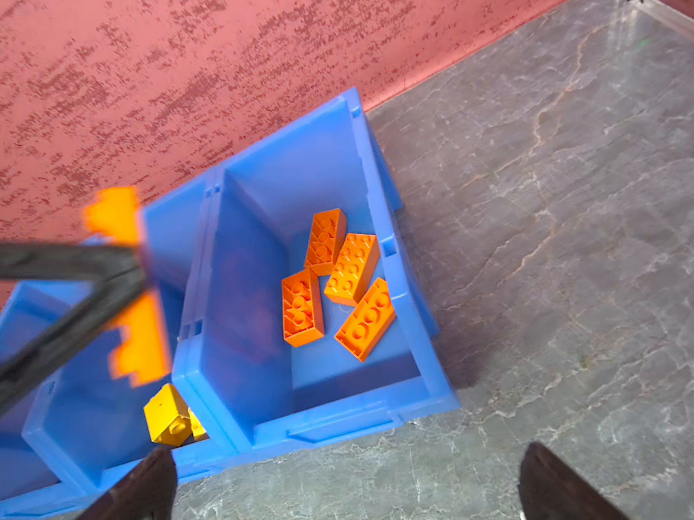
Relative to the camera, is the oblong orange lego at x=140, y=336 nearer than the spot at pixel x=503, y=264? Yes
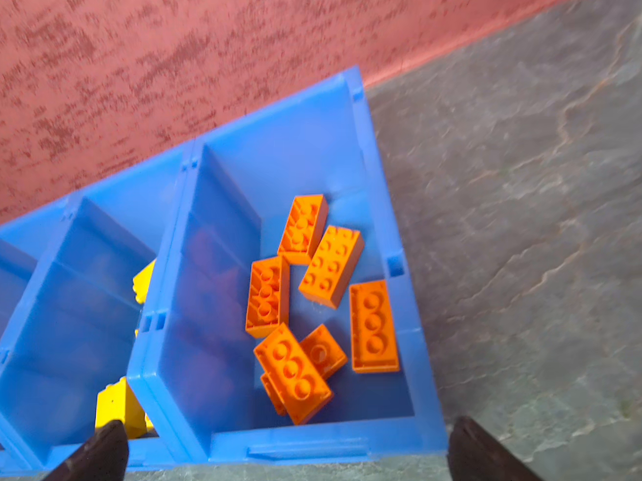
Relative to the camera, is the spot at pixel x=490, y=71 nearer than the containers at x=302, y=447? No
